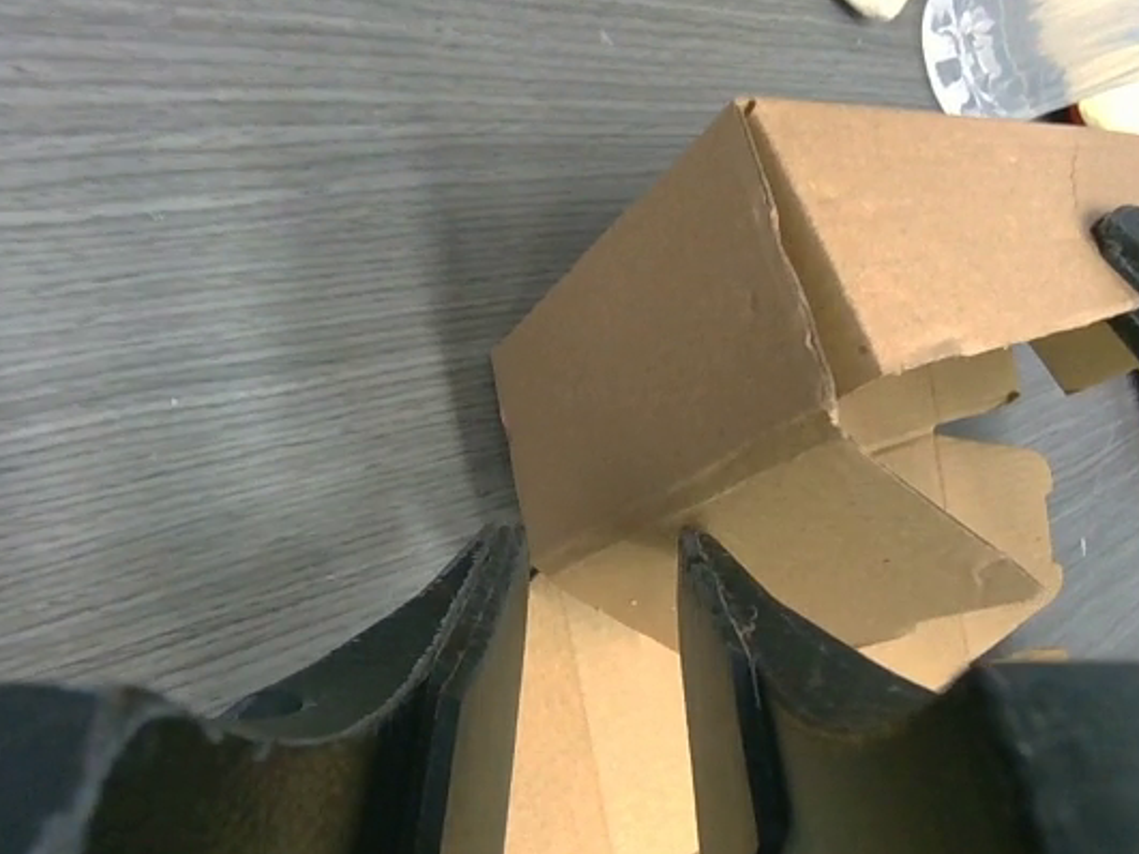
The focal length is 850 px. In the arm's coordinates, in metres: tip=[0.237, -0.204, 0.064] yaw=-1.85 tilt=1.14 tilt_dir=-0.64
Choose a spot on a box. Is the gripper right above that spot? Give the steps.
Box: pixel (749, 367)
Going straight down, the gripper lands at: (463, 554)
Gap right in the picture ~ 0.005 m
Gap up in the picture ~ 0.029 m
Picture right, in the arm's axes = (cos(yaw), sin(yaw)) = (cos(-1.85), sin(-1.85)) = (-0.276, -0.961)
Picture up, in the arm's axes = (-sin(yaw), cos(yaw)) = (0.961, -0.276)
Move = gap right * picture right + gap up * picture up = 0.005 * (-0.276, -0.961) + 0.029 * (0.961, -0.276) = (0.026, -0.013) m
New position = tip + move = (0.237, -0.204) + (0.026, -0.013) = (0.263, -0.217) m
Distance to move = sqrt(0.026**2 + (-0.013)**2) = 0.029 m
Lined up (within 0.02 m)? 0.029 >= 0.02, so no
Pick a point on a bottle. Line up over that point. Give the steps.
Bottle: pixel (1077, 13)
Going straight down, the gripper lands at: (463, 554)
Gap right in the picture ~ 0.194 m
Gap up in the picture ~ 0.184 m
Picture right, in the arm's axes = (cos(yaw), sin(yaw)) = (cos(-1.85), sin(-1.85)) = (-0.276, -0.961)
Picture up, in the arm's axes = (-sin(yaw), cos(yaw)) = (0.961, -0.276)
Move = gap right * picture right + gap up * picture up = 0.194 * (-0.276, -0.961) + 0.184 * (0.961, -0.276) = (0.123, -0.237) m
New position = tip + move = (0.237, -0.204) + (0.123, -0.237) = (0.360, -0.441) m
Distance to move = sqrt(0.123**2 + (-0.237)**2) = 0.267 m
Lined up already (within 0.02 m)? 0.267 >= 0.02, so no
